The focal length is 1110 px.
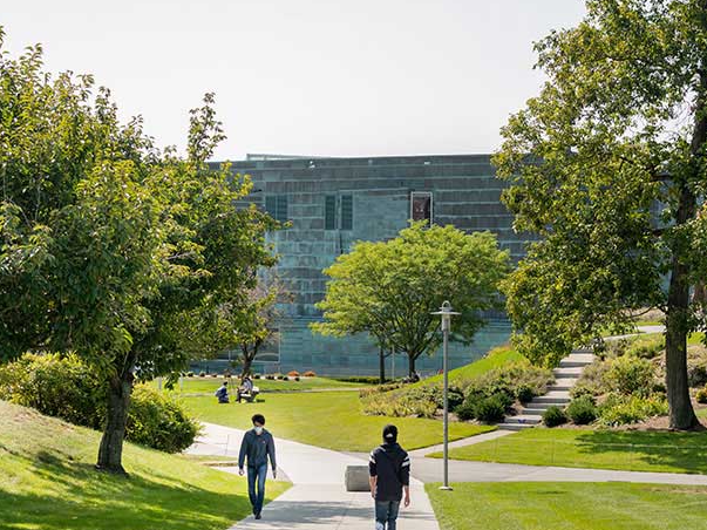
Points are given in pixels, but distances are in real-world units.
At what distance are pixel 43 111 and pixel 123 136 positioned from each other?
25.4 feet

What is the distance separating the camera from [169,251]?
2048cm

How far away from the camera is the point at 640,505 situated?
21.5m

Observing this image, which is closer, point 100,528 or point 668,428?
point 100,528

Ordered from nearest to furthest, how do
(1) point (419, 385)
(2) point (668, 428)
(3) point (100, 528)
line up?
(3) point (100, 528) → (2) point (668, 428) → (1) point (419, 385)

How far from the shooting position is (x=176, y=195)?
79.2 feet

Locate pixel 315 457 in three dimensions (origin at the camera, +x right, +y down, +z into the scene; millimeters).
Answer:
(-1292, 6633, 38201)

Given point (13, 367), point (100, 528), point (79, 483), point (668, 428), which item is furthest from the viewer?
point (668, 428)

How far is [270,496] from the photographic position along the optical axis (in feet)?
85.6

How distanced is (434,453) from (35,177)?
23783 millimetres

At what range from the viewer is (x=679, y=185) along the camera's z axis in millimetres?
35055

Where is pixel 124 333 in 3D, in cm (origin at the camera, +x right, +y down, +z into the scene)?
(-352, 106, 1706)

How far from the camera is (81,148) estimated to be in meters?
17.1

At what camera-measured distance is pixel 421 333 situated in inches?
2731

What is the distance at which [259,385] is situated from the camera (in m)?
76.7

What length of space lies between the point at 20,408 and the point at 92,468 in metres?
6.07

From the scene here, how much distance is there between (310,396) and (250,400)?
148 inches

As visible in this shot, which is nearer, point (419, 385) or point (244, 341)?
point (244, 341)

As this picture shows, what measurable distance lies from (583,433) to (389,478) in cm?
2463

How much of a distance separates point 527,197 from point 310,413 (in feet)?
69.9

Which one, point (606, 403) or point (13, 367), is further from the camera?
point (606, 403)

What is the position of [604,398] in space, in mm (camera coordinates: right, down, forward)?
(9652, 5124, 43005)

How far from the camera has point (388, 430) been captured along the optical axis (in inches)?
586
